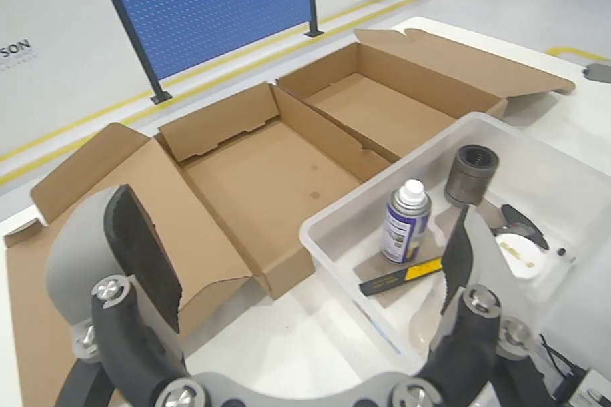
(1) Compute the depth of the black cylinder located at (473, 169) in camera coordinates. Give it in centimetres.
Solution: 37.7 centimetres
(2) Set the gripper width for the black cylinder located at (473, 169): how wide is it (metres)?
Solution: 0.049 metres
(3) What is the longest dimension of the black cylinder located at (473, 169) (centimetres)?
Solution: 8.3 centimetres
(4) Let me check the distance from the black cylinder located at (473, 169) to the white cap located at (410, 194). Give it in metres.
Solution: 0.126 metres
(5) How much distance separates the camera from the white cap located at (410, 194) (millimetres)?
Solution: 307 millimetres
